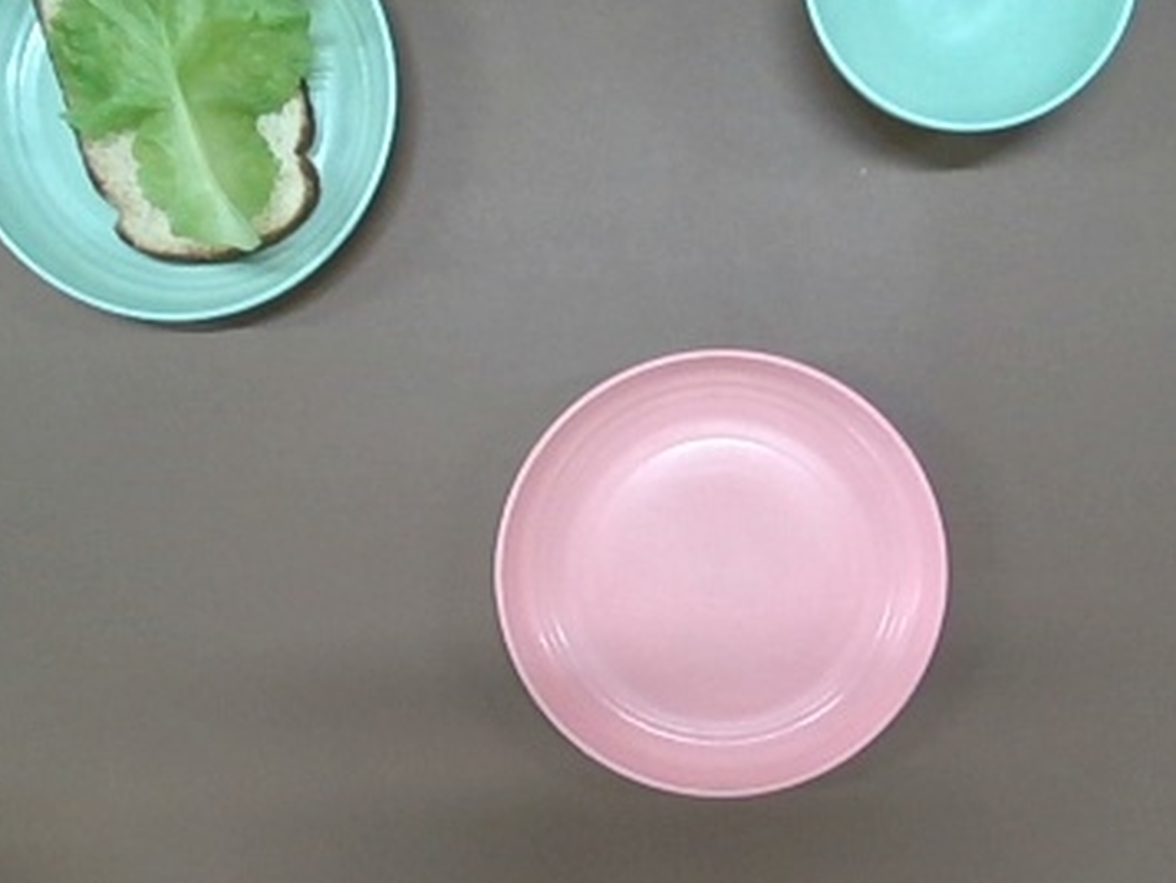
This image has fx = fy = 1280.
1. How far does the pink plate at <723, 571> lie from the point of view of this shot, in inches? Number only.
23.0
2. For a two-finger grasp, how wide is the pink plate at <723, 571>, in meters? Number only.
0.198
